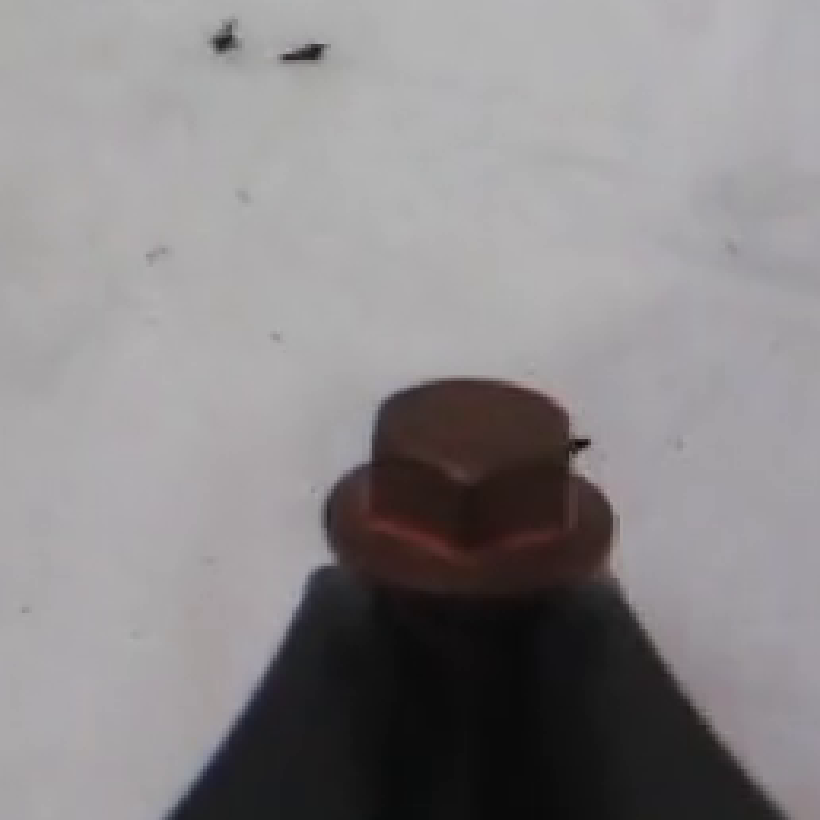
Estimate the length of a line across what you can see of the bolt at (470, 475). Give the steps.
True size ~ 1.4 cm
Opposite edges: (470, 379), (470, 595)
Size in the image = 595 - 379 = 216 px
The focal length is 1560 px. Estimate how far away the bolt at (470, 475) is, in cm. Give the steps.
Depth = focal length * true size / size in the image = 1560 * 1.4 / 216 = 10.1 cm
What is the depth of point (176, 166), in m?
0.187
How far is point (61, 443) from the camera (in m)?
0.188
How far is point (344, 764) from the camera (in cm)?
8.1
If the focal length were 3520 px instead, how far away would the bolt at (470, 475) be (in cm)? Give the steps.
Depth = focal length * true size / size in the image = 3520 * 1.4 / 216 = 22.8 cm
